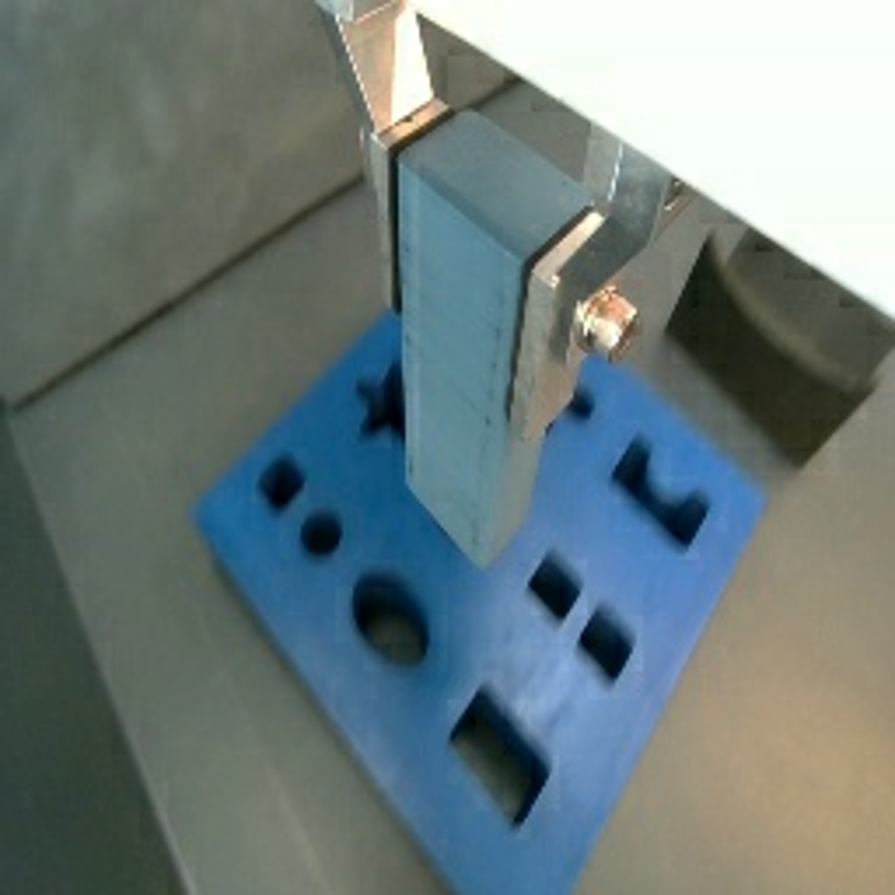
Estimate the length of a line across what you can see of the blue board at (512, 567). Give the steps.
Actual size ≈ 22.6 cm
Opposite edges: (343, 737), (669, 410)
Apparent size = sqrt((669 - 343)^2 + (737 - 410)^2) = 462 px
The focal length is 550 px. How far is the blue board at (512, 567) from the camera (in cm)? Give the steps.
Distance from the camera = focal length * actual size / apparent size = 550 * 22.6 / 462 = 26.9 cm
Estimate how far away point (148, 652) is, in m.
0.306
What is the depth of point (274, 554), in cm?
28.0
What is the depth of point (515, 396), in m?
0.133
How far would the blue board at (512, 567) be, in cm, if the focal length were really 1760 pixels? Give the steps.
Distance from the camera = focal length * actual size / apparent size = 1760 * 22.6 / 462 = 86.1 cm
